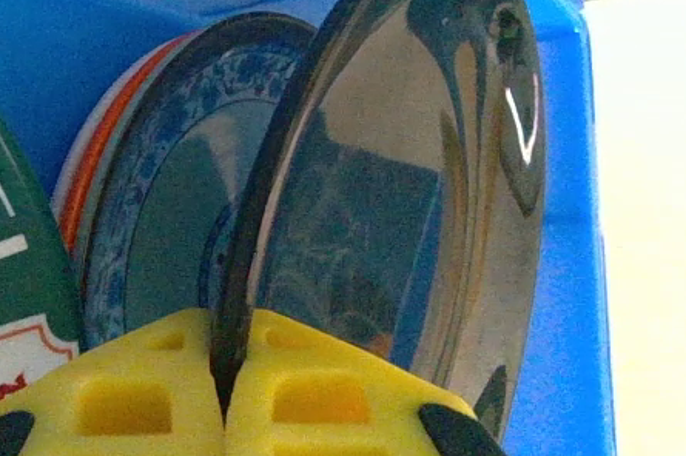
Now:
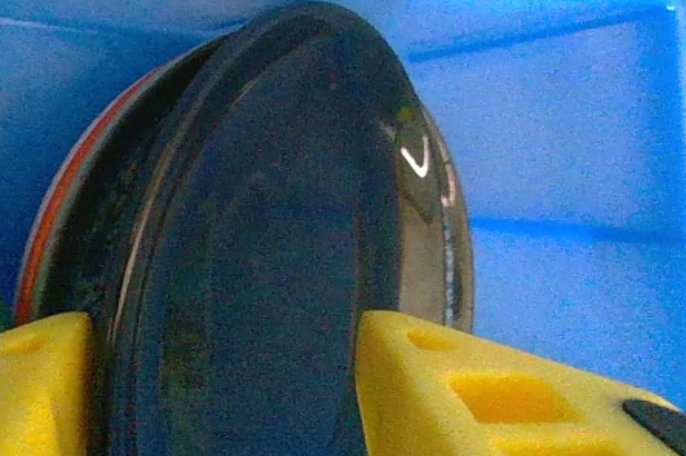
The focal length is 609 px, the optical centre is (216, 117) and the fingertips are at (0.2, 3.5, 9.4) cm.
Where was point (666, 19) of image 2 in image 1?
[574, 40]
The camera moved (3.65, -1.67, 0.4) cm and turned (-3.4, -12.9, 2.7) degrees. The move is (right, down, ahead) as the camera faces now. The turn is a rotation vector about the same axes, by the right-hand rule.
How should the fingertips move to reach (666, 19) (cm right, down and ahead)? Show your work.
In image 1: (574, 40)
Lens distortion: small
Without the rotation = (574, 40) rotated by (3.4, 12.9, -2.7) degrees = (791, -39)
Shift in x = 791 - 666 = 125 px
Pixels from centre = 791 - 216 = 575 px
Depth = (focal length * move right - pixels from centre * move ahead) / shift = (609 * 3.65 - 575 * 0.4) / 125 = (2222.85 - 230) / 125 = 1992.85 / 125 = 15.9 cm
Right of the camera ~ 11.9 cm
Down from the camera ~ -2.6 cm
From the fingertips = (right, down, depth) - fingertips = (11.9, -2.6, 15.9) - (0.2, 3.5, 9.4) = (11.7, -6.1, 6.5) cm
Between the fingers? no
